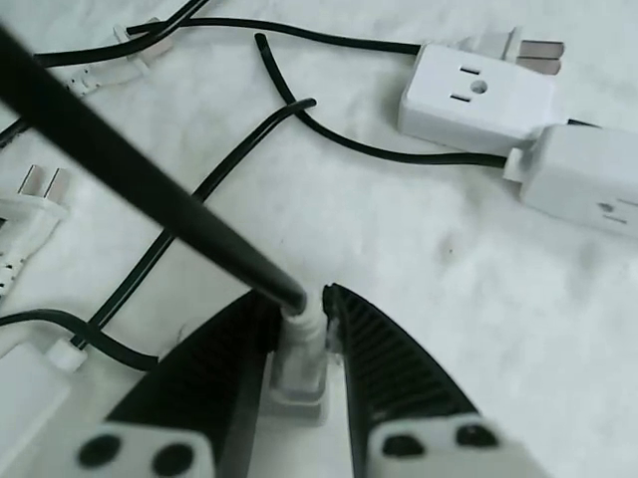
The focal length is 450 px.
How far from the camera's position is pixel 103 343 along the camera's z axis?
147 mm

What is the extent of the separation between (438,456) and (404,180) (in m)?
0.105

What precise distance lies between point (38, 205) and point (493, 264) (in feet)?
0.554

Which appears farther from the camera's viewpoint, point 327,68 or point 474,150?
point 327,68

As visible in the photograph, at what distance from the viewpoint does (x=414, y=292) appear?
0.484ft

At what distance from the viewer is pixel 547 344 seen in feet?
0.454

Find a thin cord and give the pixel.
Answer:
(400, 156)

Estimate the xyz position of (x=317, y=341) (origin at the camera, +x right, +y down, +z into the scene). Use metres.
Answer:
(-0.003, 0.027, 0.120)

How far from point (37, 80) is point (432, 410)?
0.079 metres

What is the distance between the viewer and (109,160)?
5.5 cm

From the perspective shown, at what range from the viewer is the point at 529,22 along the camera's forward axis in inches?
6.97

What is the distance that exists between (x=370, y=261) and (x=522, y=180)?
2.18 inches

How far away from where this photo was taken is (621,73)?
166 millimetres

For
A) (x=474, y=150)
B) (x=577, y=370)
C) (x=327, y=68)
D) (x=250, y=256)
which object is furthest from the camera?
(x=327, y=68)

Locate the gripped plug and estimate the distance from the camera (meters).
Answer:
(299, 348), 0.119 meters

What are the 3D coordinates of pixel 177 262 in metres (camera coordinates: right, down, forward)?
(-0.053, 0.008, 0.160)

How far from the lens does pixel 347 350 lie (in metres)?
0.107

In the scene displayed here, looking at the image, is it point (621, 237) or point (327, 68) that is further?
point (327, 68)

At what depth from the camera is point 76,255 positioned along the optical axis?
0.165 m
